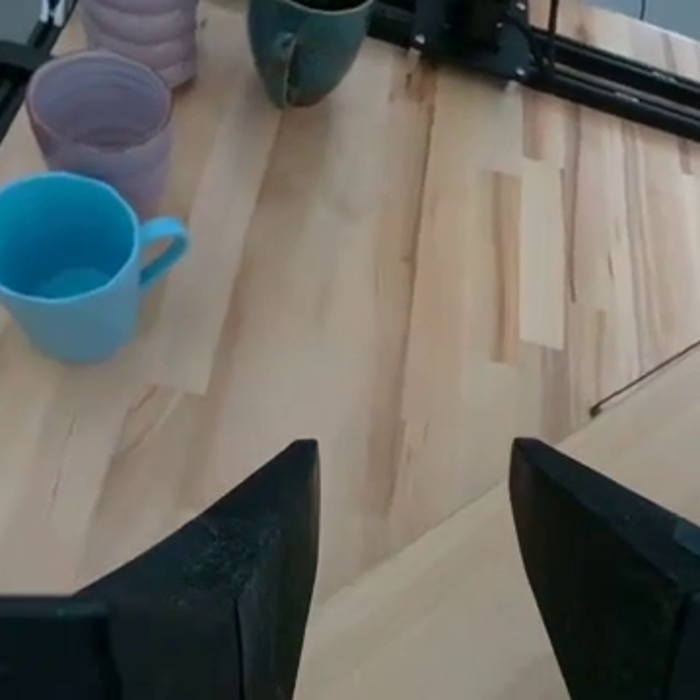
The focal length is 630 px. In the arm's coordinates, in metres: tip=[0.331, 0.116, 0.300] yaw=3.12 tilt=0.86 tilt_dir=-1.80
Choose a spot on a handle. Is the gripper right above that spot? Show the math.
Handle: pixel (162, 230)
Where the gripper would land: (259, 615)
Error right in the picture ≈ -0.084 m
Error up in the picture ≈ 0.209 m
Picture right, in the arm's axes = (cos(yaw), sin(yaw)) = (cos(3.12), sin(3.12)) = (-1.000, 0.022)
Picture up, in the arm's axes = (-sin(yaw), cos(yaw)) = (-0.022, -1.000)
Move = error right · picture right + error up · picture up = -0.084 · (-1.000, 0.022) + 0.209 · (-0.022, -1.000) = (0.079, -0.211) m
Goal = tip + move = (0.331, 0.116) + (0.079, -0.211) = (0.410, -0.095) m
Length of the move = √(0.079² + (-0.211)²) = 0.225 m
Lined up (within 0.02 m)? 0.225 ≥ 0.02, so no
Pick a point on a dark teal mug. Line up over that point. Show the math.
Dark teal mug: pixel (310, 32)
Where the gripper would land: (259, 615)
Error right in the picture ≈ -0.004 m
Error up in the picture ≈ 0.395 m
Picture right, in the arm's axes = (cos(yaw), sin(yaw)) = (cos(3.12), sin(3.12)) = (-1.000, 0.022)
Picture up, in the arm's axes = (-sin(yaw), cos(yaw)) = (-0.022, -1.000)
Move = error right · picture right + error up · picture up = -0.004 · (-1.000, 0.022) + 0.395 · (-0.022, -1.000) = (-0.005, -0.395) m
Goal = tip + move = (0.331, 0.116) + (-0.005, -0.395) = (0.326, -0.279) m
Length of the move = √((-0.005)² + (-0.395)²) = 0.395 m
Lined up before moving (within 0.02 m)? 0.395 ≥ 0.02, so no
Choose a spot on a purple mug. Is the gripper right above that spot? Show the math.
Purple mug: pixel (98, 96)
Where the gripper would land: (259, 615)
Error right in the picture ≈ -0.140 m
Error up in the picture ≈ 0.312 m
Picture right, in the arm's axes = (cos(yaw), sin(yaw)) = (cos(3.12), sin(3.12)) = (-1.000, 0.022)
Picture up, in the arm's axes = (-sin(yaw), cos(yaw)) = (-0.022, -1.000)
Move = error right · picture right + error up · picture up = -0.140 · (-1.000, 0.022) + 0.312 · (-0.022, -1.000) = (0.133, -0.315) m
Goal = tip + move = (0.331, 0.116) + (0.133, -0.315) = (0.464, -0.199) m
Length of the move = √(0.133² + (-0.315)²) = 0.342 m
Lined up (within 0.02 m)? 0.342 ≥ 0.02, so no
